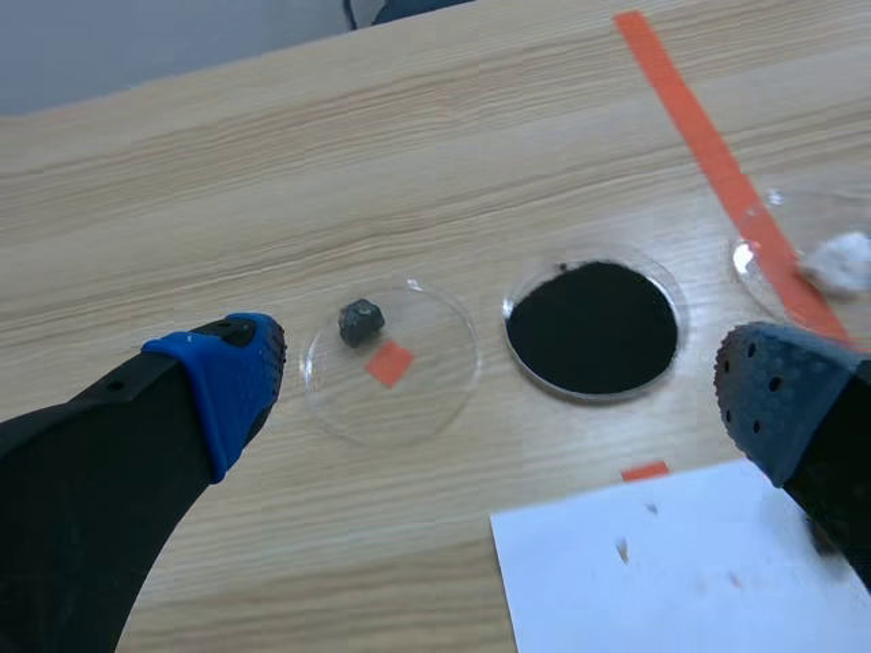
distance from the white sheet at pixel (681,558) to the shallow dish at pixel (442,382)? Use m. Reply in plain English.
Straight-line distance, the white sheet to the shallow dish: 0.130 meters.
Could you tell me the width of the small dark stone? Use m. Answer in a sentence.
Side to side, the width of the small dark stone is about 0.026 meters.
